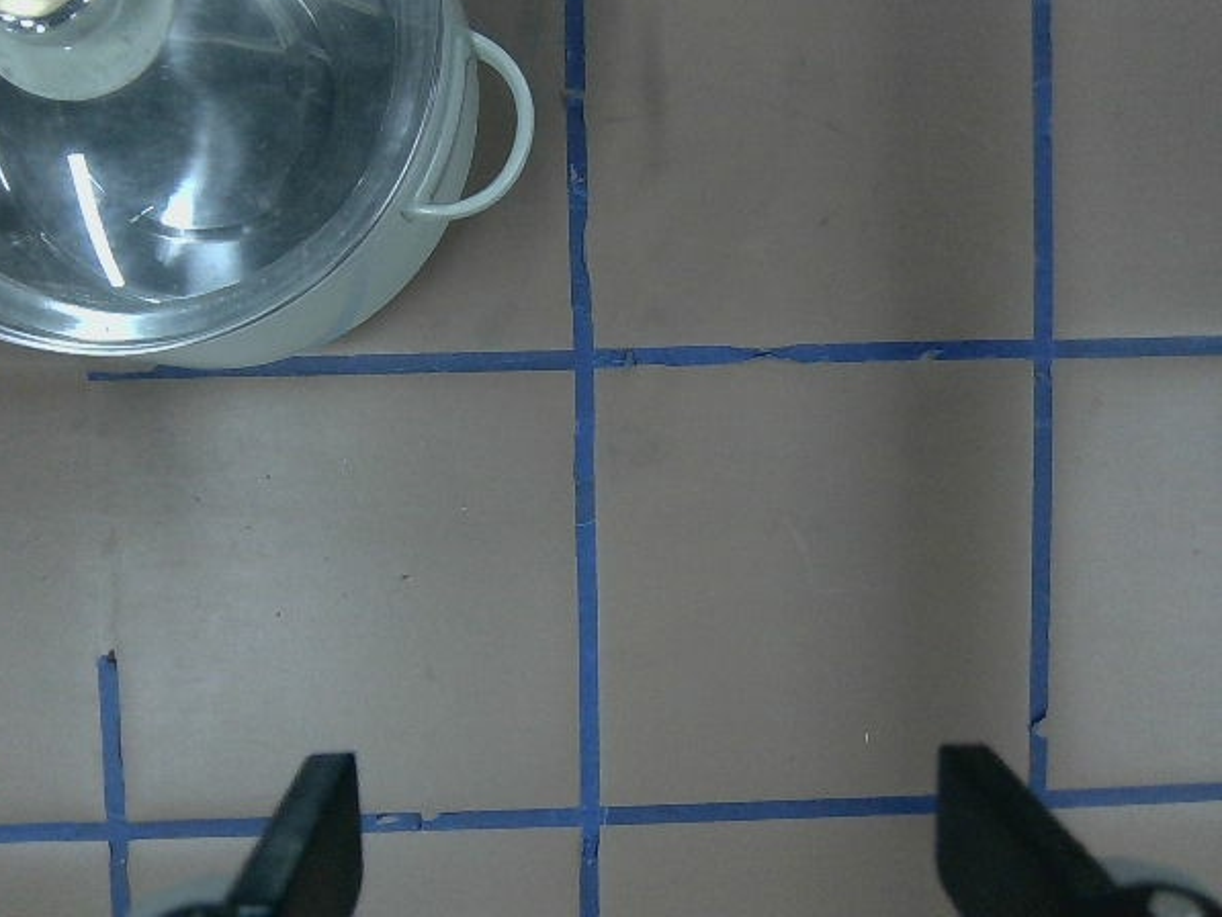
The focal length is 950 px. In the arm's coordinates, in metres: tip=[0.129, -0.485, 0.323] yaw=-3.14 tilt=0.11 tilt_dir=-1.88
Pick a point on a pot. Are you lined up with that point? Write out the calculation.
Pot: at (381, 273)
Where the gripper would land: (579, 543)
Offset right in the image: about -0.082 m
Offset up in the image: about 0.124 m
Image right, in the arm's axes = (cos(yaw), sin(yaw)) = (cos(-3.14), sin(-3.14)) = (-1.000, -0.002)
Image up, in the arm's axes = (-sin(yaw), cos(yaw)) = (0.002, -1.000)
Move = offset right * image right + offset up * image up = -0.082 * (-1.000, -0.002) + 0.124 * (0.002, -1.000) = (0.082, -0.124) m
Target = tip + move = (0.129, -0.485) + (0.082, -0.124) = (0.211, -0.609) m
Distance to move = sqrt(0.082^2 + (-0.124)^2) = 0.149 m
Lined up (within 0.02 m)? 0.149 >= 0.02, so no
